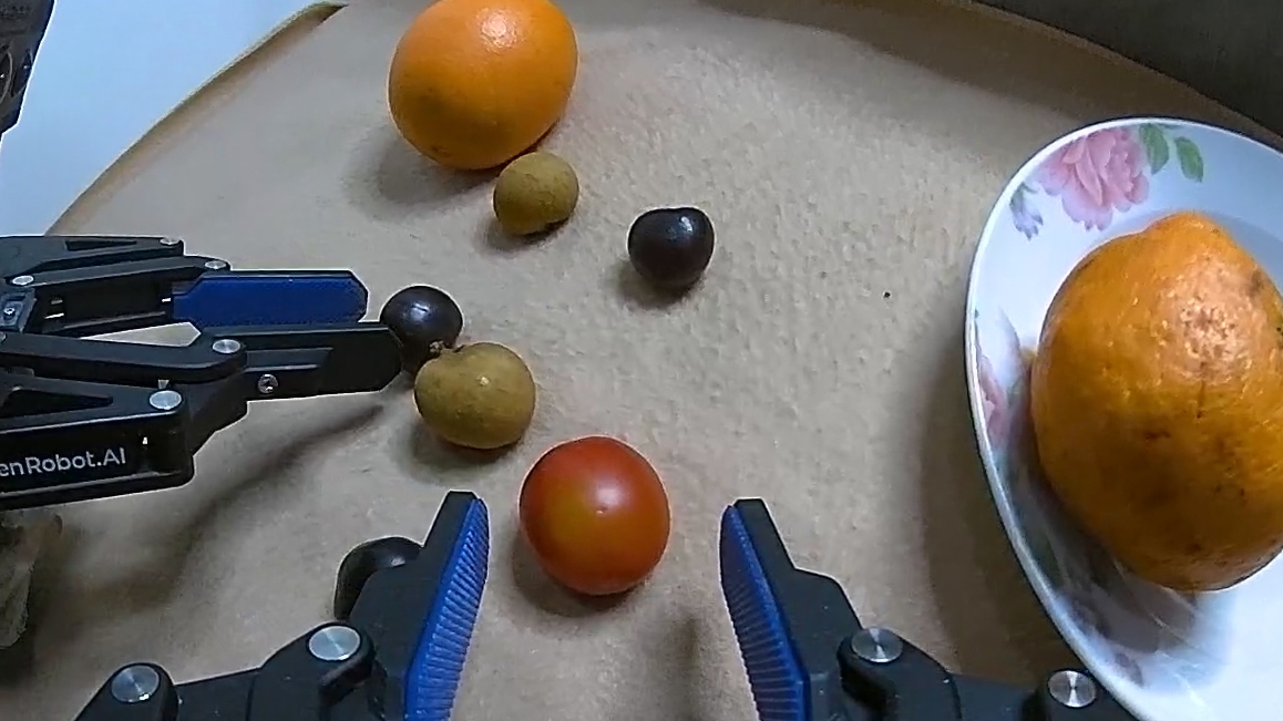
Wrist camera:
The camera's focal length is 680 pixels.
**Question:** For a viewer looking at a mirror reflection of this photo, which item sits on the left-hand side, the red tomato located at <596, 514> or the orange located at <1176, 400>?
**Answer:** the orange

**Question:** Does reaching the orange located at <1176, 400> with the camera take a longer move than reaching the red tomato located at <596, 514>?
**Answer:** no

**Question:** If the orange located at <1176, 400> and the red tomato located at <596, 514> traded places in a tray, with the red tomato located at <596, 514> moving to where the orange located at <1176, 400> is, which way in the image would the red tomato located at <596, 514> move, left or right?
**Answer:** right

